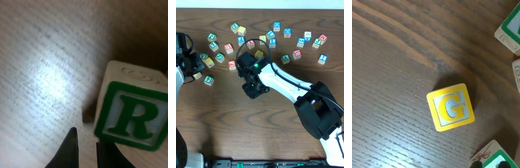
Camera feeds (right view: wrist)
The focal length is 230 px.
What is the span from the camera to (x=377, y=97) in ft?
0.68

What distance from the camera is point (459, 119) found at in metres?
0.17

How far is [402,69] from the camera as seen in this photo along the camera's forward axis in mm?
206

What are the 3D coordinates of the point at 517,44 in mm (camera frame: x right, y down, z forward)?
(62, -31, 170)

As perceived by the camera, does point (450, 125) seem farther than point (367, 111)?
No

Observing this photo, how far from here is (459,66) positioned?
0.20 metres

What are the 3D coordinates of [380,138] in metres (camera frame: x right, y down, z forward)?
(-0.046, 0.046, 0.208)

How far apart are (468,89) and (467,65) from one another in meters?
0.02

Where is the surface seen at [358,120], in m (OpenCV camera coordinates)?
(-0.062, 0.031, 0.209)

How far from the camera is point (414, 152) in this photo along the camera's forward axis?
0.677 feet

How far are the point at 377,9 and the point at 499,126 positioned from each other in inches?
5.65

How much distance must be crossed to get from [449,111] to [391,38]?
82mm

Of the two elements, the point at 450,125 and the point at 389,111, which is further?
the point at 389,111

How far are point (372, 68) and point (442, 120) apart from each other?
0.08m

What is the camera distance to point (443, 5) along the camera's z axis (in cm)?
20.3

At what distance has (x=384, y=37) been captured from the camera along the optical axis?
0.680ft

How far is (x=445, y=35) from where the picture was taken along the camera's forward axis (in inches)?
8.00

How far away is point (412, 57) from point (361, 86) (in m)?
0.05

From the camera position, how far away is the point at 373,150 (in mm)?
209
